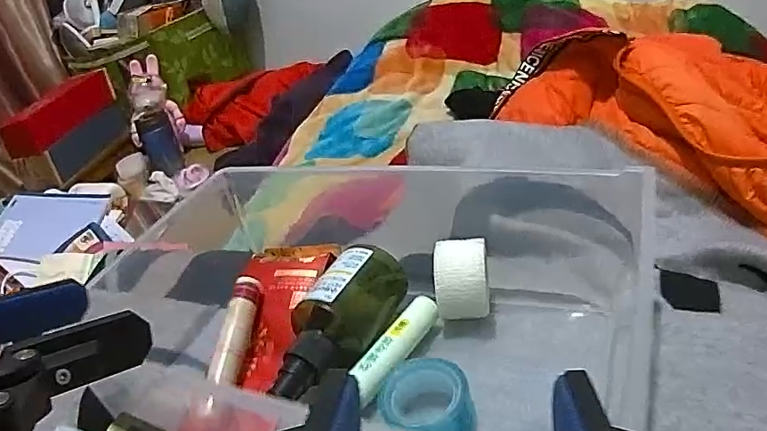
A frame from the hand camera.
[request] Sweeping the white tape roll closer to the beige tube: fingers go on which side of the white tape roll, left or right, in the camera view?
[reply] Right.
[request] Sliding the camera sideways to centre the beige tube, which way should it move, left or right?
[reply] Left.
